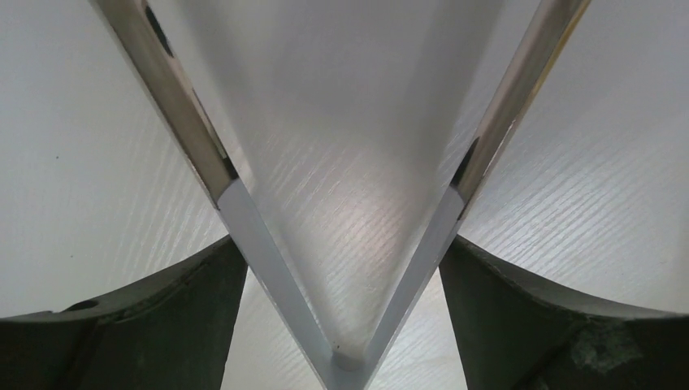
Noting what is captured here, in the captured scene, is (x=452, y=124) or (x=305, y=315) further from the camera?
(x=305, y=315)

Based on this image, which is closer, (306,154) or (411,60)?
(411,60)

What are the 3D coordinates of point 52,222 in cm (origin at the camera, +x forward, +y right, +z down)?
(16.9, -14.3, 1.3)

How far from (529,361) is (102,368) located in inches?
3.35

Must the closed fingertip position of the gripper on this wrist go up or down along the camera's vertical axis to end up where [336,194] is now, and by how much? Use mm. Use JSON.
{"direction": "up", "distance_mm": 18}

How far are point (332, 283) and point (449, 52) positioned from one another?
11.6 centimetres

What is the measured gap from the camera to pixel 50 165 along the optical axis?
0.150 metres

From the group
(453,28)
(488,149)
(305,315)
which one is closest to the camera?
(453,28)

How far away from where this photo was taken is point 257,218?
15.5cm

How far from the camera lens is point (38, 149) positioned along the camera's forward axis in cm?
14.6

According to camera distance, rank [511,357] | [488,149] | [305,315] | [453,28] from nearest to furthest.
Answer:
[511,357]
[453,28]
[488,149]
[305,315]

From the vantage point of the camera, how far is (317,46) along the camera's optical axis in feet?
0.377

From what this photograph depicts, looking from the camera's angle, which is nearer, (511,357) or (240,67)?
(511,357)

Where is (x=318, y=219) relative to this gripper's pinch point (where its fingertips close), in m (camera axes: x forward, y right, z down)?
(0.004, -0.011, -0.007)

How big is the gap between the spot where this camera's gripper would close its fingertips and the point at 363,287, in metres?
0.038

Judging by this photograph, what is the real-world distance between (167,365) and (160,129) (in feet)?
0.297

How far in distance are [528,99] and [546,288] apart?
0.215 feet

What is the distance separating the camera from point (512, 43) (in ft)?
0.359

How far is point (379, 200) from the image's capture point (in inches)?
5.72

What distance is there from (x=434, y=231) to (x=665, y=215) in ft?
0.296

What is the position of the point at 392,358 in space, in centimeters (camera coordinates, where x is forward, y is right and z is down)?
(20.4, 2.7, 9.5)

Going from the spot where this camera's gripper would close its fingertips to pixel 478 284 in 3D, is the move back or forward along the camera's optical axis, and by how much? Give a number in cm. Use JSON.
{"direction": "back", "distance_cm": 4.5}

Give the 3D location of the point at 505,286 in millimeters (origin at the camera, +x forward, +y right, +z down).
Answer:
(87, 40, 23)

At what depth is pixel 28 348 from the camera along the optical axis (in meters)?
0.049

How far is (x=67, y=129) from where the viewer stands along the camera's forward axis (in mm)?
140

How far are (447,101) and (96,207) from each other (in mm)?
161

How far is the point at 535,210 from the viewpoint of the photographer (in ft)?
0.464
